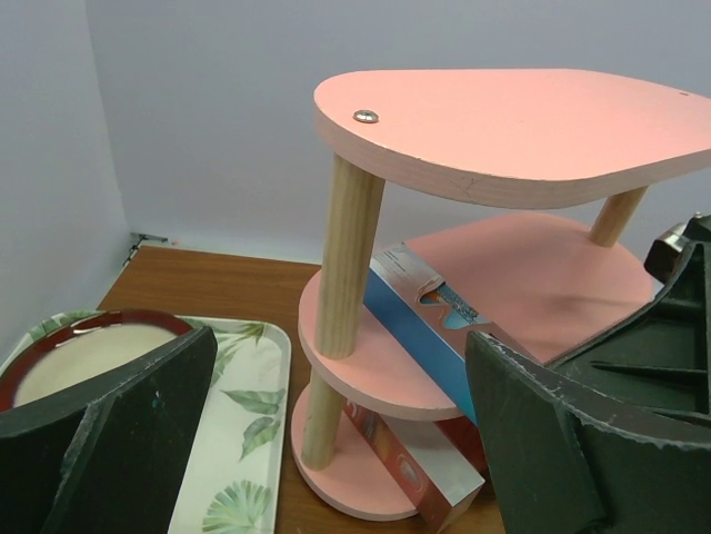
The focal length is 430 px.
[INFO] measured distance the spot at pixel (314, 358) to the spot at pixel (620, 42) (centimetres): 56.3
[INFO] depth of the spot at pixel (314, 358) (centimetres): 31.3
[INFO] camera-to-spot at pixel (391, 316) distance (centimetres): 33.0
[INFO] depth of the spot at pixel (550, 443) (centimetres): 8.4
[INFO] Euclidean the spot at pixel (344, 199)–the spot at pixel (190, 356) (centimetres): 13.3
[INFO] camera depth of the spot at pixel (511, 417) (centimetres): 10.5
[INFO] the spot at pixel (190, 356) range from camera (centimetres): 12.6
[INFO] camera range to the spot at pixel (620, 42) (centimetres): 55.0
